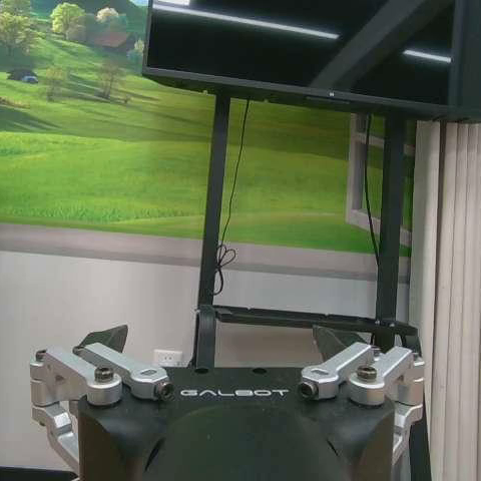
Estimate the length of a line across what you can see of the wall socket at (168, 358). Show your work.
True size ≈ 8.7 cm
Edges: (153, 358), (182, 358)
Size in the image = 182 − 153 = 29 px
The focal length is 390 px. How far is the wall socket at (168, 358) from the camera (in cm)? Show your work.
Depth = focal length × true size / size in the image = 390 × 8.7 / 29 = 117.0 cm
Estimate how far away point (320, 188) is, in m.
1.23
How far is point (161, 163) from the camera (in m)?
1.21
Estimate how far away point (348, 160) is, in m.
1.24
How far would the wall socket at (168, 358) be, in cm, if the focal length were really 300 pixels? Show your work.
Depth = focal length × true size / size in the image = 300 × 8.7 / 29 = 90.0 cm
